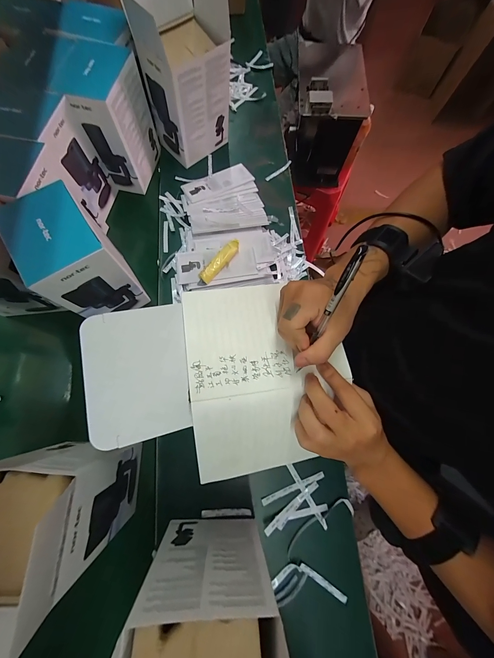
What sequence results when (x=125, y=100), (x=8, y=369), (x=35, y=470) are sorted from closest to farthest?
(x=35, y=470), (x=125, y=100), (x=8, y=369)

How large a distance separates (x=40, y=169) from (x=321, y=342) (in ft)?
1.69

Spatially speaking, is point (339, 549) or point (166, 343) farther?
point (339, 549)

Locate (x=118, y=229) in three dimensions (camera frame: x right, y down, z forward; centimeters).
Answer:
(-38.6, -30.5, 75.0)

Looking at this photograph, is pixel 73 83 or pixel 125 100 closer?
pixel 73 83

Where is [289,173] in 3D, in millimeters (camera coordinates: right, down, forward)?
(115, -431, 688)

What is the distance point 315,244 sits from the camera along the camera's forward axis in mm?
1307

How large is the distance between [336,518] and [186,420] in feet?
1.26

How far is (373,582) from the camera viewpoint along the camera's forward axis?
1.16 metres

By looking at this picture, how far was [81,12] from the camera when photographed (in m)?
0.47

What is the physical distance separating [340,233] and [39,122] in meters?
1.41

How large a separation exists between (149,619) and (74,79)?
2.546 feet

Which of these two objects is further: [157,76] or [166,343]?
[157,76]

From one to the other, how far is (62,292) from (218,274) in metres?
0.30

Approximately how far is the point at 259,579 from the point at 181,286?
1.590 feet

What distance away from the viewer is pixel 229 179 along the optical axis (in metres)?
0.66

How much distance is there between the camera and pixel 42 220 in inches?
14.15

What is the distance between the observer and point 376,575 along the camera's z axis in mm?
1169

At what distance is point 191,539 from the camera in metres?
0.42

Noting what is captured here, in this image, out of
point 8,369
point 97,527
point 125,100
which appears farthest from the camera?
point 8,369

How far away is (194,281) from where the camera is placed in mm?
574

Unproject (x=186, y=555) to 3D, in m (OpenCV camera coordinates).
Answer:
(-0.083, 0.301, 0.377)

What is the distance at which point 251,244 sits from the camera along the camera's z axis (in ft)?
1.97
